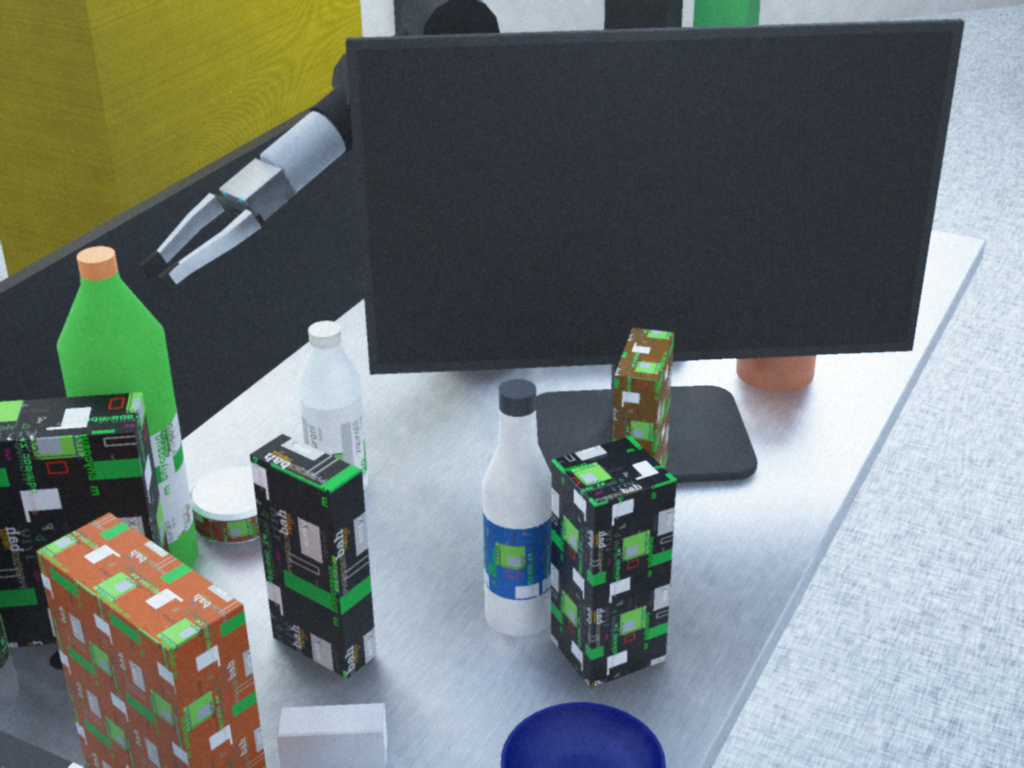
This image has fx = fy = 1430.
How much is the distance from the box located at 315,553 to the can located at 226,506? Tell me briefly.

From the box located at 315,553 to the can located at 226,506 it is 0.8 feet.

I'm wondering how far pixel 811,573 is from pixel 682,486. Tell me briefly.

The vector from pixel 682,486 to pixel 811,573 has a length of 0.5 feet.

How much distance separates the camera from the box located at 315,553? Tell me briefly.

In this image, the depth of the box located at 315,553 is roughly 3.7 feet.

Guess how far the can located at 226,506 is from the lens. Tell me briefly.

The can located at 226,506 is at a depth of 4.4 feet.

